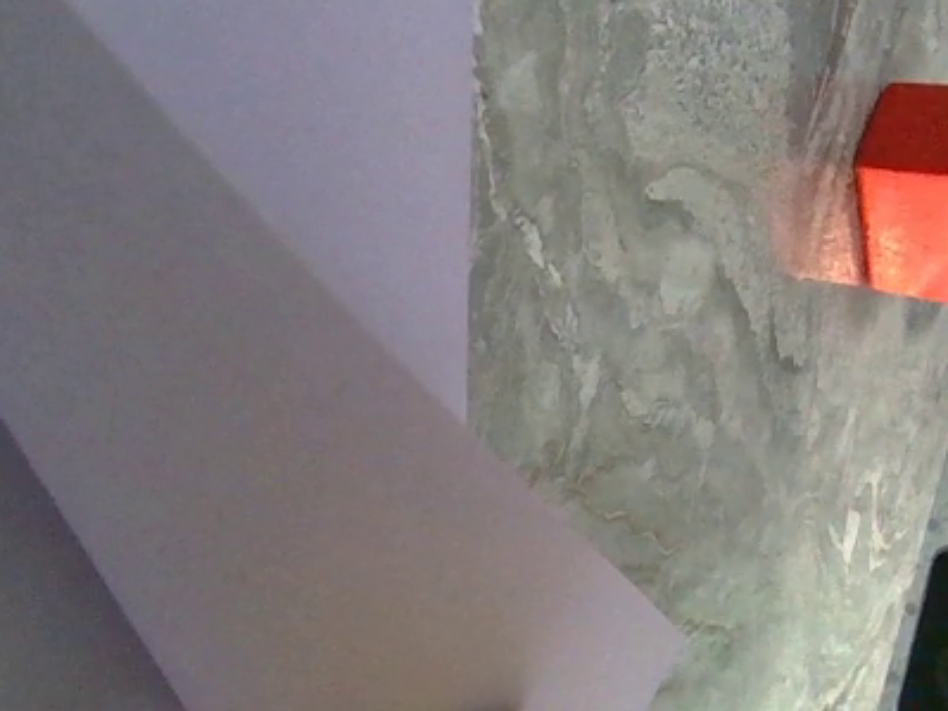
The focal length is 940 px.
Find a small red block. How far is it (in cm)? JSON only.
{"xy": [925, 189], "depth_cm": 24.5}
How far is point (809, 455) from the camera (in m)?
0.288
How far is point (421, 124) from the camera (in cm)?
10.5
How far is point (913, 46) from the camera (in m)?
0.272
